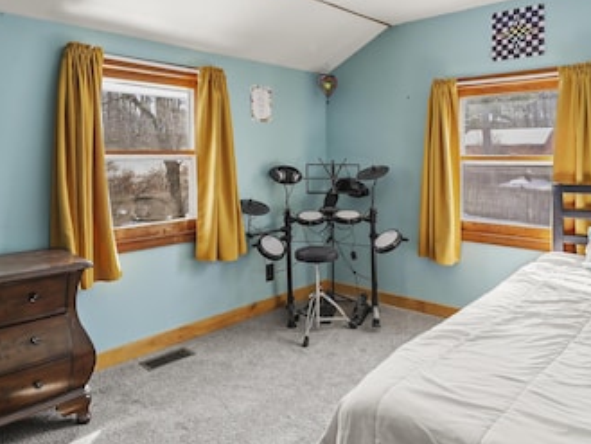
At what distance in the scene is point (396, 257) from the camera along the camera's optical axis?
425 cm

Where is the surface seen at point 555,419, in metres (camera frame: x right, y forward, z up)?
(0.66, 1.27, -0.49)

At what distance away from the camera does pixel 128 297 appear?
3.31 m

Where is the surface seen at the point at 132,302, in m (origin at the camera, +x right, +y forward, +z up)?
(-1.08, 3.33, -0.51)

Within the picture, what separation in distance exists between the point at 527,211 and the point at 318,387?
6.52 feet

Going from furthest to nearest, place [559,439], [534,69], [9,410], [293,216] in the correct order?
[293,216], [534,69], [9,410], [559,439]

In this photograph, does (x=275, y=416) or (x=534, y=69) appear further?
(x=534, y=69)

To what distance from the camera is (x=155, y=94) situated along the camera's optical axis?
3.45 metres

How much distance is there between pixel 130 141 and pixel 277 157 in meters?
1.31

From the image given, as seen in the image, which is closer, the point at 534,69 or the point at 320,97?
the point at 534,69

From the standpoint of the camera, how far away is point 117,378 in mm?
3072

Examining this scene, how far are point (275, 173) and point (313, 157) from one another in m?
0.76

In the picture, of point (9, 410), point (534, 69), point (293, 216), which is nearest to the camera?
point (9, 410)

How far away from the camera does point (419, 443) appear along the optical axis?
4.31ft

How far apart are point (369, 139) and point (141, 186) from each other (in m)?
2.01

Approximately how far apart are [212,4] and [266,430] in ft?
8.26

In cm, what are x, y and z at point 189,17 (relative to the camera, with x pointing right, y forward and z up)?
(-70, 310, 137)

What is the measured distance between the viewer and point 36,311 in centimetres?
245

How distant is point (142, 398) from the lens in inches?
111

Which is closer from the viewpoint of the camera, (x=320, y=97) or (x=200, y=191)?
(x=200, y=191)

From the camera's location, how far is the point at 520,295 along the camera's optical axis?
7.50 ft

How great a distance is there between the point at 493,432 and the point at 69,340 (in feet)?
6.81

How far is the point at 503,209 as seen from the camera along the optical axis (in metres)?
3.68
